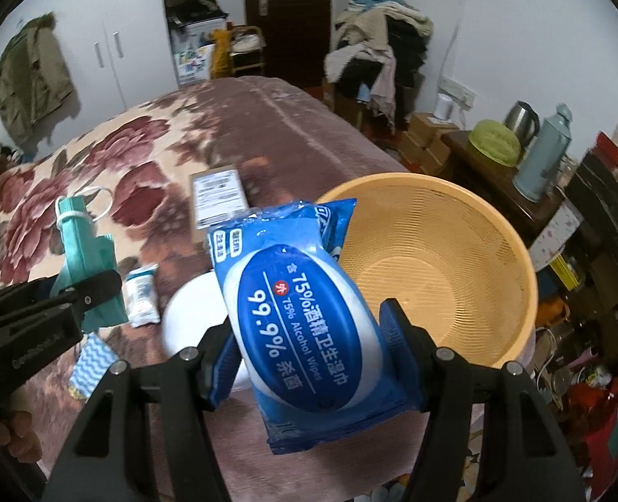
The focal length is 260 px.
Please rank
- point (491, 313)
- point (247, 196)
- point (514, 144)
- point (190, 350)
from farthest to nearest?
1. point (514, 144)
2. point (247, 196)
3. point (491, 313)
4. point (190, 350)

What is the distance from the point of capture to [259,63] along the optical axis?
140.1 centimetres

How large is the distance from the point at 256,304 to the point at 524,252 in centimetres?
30.4

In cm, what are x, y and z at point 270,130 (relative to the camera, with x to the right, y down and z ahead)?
(-9.9, -30.3, 58.9)

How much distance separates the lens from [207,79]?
131.1 centimetres

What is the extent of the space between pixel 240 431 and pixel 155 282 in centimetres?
25.1

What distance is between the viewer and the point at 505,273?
0.797 ft

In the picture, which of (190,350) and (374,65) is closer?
(190,350)

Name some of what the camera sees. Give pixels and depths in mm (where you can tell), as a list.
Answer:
- cardboard box (220, 201): 365 mm
- blue-and-white zigzag cloth (91, 364)
- orange basket (503, 236): 252 mm
- bed (131, 145): 643 mm

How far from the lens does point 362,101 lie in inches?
52.95

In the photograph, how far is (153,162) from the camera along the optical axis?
0.54 meters

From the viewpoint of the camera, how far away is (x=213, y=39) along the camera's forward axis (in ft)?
3.85

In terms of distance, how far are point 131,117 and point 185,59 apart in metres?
0.76

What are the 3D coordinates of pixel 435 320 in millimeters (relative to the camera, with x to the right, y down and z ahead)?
(164, 92, 294)

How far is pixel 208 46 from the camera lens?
1162 mm

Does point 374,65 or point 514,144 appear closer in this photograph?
point 514,144

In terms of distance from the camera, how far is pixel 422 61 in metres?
1.11

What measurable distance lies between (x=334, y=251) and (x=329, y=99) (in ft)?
6.83
